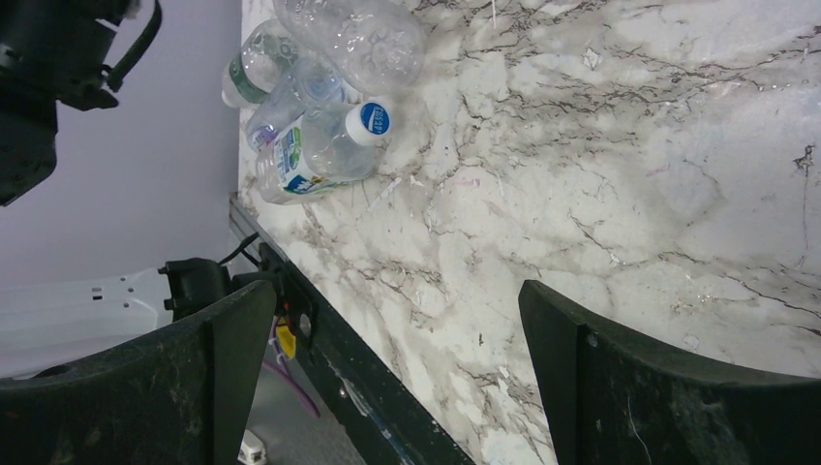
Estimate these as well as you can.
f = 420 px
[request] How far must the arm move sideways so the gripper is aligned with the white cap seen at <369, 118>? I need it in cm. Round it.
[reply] 2cm left
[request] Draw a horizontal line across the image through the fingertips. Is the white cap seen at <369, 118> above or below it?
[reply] above
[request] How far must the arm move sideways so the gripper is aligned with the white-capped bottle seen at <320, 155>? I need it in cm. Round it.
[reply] 6cm left
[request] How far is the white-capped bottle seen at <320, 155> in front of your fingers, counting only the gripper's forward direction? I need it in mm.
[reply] 180mm
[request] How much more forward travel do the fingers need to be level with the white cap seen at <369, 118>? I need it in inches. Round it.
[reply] 7in
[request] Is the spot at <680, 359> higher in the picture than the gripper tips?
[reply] no
